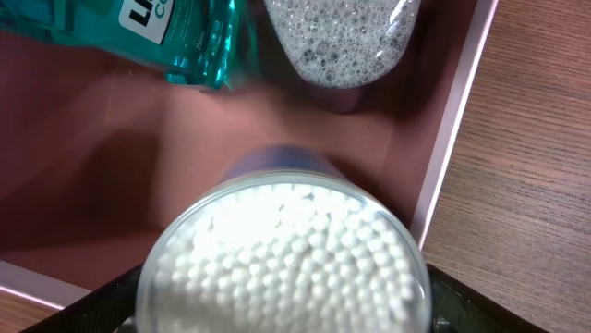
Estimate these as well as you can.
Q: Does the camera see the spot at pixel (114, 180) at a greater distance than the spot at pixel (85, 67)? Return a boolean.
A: True
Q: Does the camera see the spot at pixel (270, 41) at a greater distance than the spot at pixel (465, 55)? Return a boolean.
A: True
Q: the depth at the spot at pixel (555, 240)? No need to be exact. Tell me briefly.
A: I'd estimate 178 mm.
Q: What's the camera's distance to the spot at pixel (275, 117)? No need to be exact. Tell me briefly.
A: Approximately 192 mm.
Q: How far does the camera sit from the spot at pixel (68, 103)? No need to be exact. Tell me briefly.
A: Roughly 176 mm from the viewpoint.
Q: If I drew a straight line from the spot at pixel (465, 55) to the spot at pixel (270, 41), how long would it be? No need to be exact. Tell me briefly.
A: They're about 124 mm apart.
